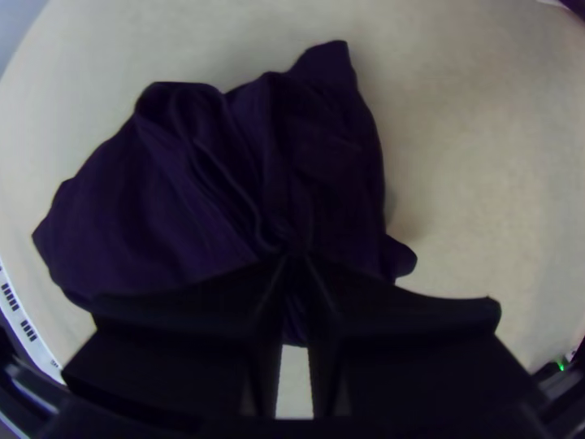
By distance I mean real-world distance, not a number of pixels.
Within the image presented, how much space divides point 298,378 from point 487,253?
0.694 ft

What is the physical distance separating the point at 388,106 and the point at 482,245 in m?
0.13

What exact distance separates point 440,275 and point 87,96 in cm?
35.5

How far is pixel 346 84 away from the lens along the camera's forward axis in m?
0.15

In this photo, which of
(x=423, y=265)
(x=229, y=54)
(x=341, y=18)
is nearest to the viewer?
(x=341, y=18)

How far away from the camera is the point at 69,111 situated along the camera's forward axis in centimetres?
21.0

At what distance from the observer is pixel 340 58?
0.470 feet

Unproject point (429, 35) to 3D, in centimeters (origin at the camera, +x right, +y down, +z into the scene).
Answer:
(9.0, -11.8, 13.7)

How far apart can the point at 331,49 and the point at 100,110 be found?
0.698 ft

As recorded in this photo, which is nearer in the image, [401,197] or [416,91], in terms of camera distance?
[416,91]

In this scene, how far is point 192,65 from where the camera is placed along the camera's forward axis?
0.570 ft

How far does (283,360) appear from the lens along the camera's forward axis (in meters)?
0.25

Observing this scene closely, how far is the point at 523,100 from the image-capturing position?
0.441 feet

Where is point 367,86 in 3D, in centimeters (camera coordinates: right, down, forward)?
(4.8, -8.3, 15.8)

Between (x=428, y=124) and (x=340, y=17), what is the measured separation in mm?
92

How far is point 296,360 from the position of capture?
0.804ft

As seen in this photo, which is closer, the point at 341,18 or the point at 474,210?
the point at 341,18

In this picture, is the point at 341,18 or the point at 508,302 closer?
the point at 341,18

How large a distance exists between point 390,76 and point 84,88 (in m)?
0.28

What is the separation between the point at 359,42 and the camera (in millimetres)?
149

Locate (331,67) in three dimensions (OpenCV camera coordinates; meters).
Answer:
(0.022, -0.088, 0.144)

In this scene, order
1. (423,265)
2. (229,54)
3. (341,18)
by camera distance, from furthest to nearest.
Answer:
(423,265), (229,54), (341,18)

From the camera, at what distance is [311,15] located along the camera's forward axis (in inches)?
5.81
